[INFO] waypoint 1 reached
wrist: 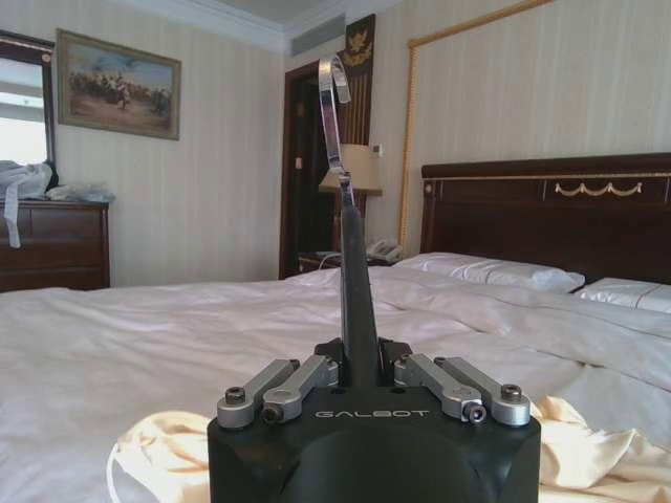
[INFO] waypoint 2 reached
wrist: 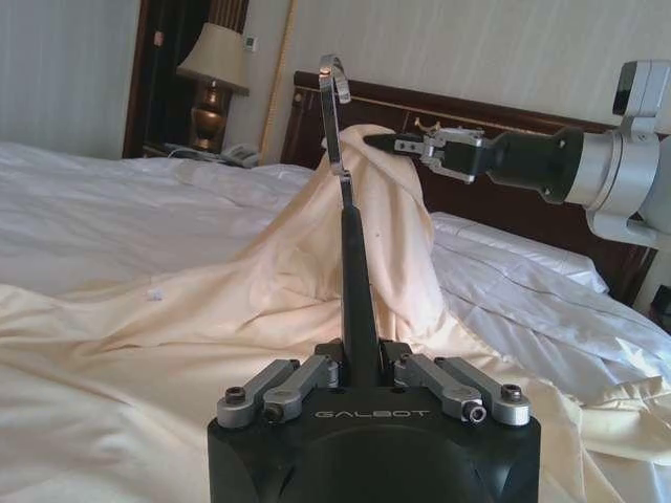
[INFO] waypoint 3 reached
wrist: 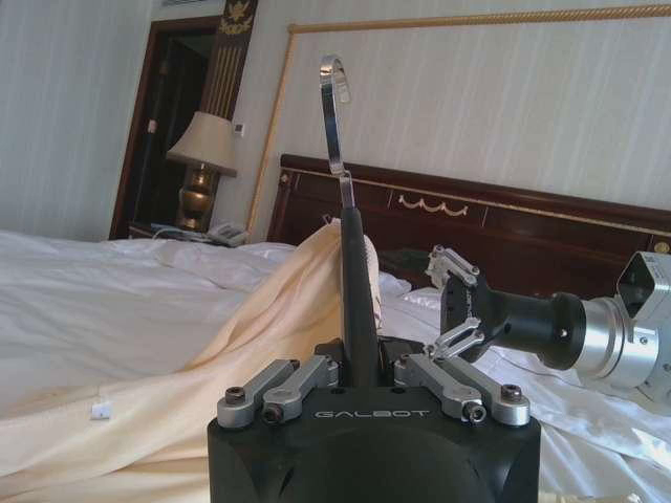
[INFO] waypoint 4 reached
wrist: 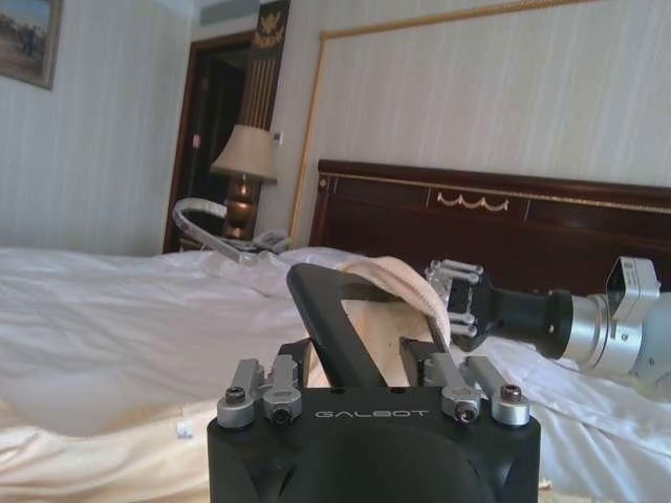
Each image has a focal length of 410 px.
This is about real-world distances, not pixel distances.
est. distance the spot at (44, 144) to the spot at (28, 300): 2.66 m
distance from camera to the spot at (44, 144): 2.89 m
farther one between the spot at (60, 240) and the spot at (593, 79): The spot at (60, 240)
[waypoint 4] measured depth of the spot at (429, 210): 2.09 m
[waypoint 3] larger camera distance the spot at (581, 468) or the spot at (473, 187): The spot at (473, 187)
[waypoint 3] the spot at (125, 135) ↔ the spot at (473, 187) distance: 2.94 m
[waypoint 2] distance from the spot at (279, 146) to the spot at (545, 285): 1.95 m
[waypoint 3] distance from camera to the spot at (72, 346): 0.56 m
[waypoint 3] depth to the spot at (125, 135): 3.43 m
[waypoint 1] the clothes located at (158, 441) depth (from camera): 0.38 m
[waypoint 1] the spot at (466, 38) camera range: 2.35 m
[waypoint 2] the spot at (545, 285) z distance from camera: 1.01 m
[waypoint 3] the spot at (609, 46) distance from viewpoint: 1.71 m
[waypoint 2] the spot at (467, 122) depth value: 1.92 m
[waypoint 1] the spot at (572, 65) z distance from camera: 1.93 m
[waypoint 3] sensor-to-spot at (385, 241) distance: 2.12 m
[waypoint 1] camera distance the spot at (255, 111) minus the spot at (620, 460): 3.18 m
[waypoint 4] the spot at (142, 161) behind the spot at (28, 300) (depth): 2.61 m
